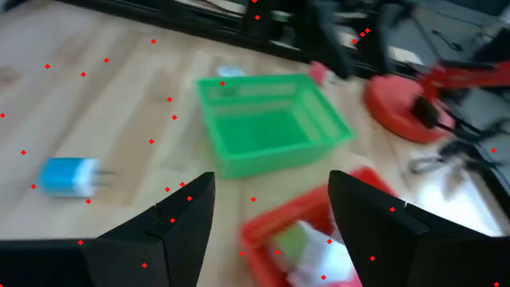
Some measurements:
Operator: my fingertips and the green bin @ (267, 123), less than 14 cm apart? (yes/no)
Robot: No.
